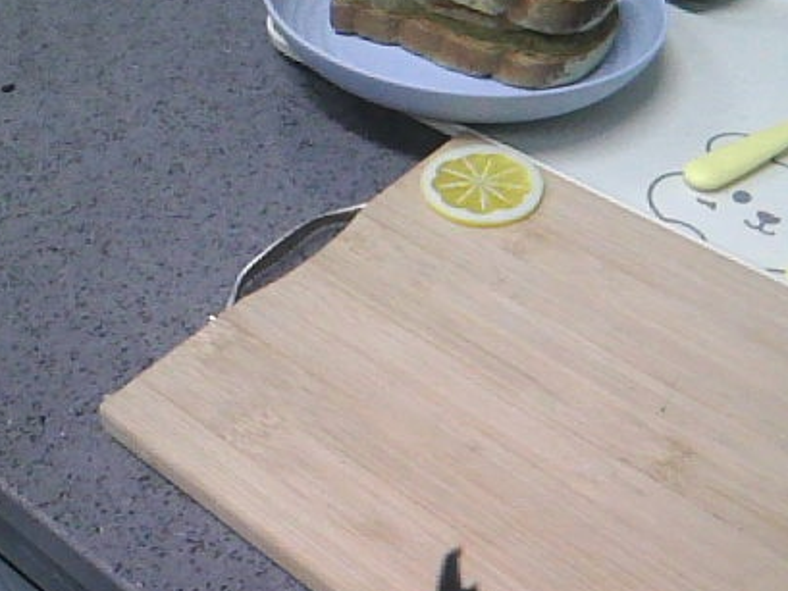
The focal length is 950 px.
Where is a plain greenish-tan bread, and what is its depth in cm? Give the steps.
Pixel: (384, 10)
Opposite edges: (330, 10), (606, 53)
Apparent size = sqrt((606 - 330)^2 + (53 - 10)^2) = 279 px
True size ≈ 15.2 cm
Depth = focal length * true size / apparent size = 950 * 15.2 / 279 = 51.8 cm
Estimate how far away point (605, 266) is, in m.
0.426
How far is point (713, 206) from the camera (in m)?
0.475
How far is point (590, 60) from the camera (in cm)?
50.9
